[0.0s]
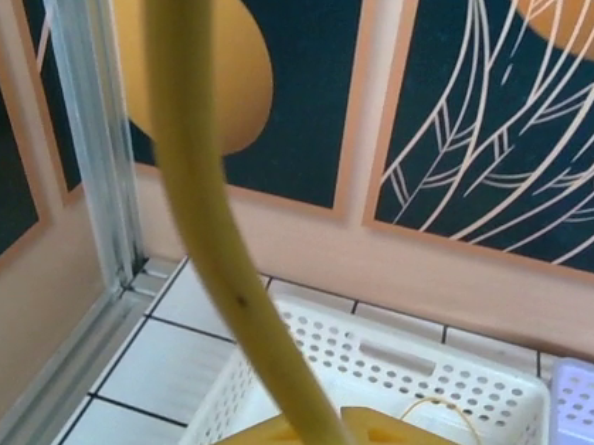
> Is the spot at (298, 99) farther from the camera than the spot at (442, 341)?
No.
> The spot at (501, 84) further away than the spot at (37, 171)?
No.
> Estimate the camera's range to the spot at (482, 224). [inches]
20.3
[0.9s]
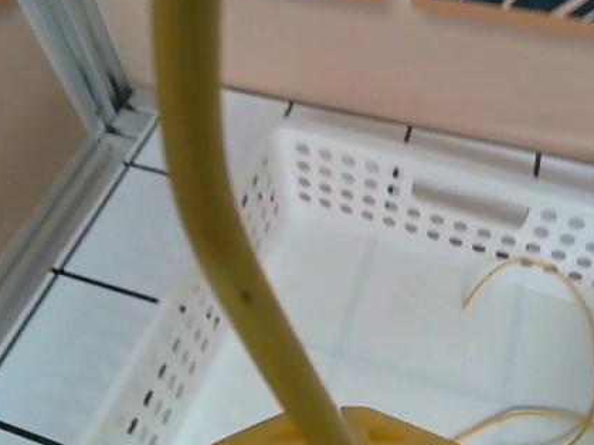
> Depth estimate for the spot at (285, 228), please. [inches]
15.3
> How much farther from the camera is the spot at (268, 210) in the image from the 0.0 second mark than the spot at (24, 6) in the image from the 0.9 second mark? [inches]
6.4
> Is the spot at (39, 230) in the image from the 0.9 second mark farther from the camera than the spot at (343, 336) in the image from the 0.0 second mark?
No.
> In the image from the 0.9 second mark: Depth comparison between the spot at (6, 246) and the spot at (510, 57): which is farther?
spot at (6, 246)
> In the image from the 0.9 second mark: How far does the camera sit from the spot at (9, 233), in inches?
17.5
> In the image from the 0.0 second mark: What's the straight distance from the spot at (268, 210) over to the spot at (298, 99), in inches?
5.2
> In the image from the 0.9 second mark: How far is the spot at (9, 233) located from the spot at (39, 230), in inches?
1.9
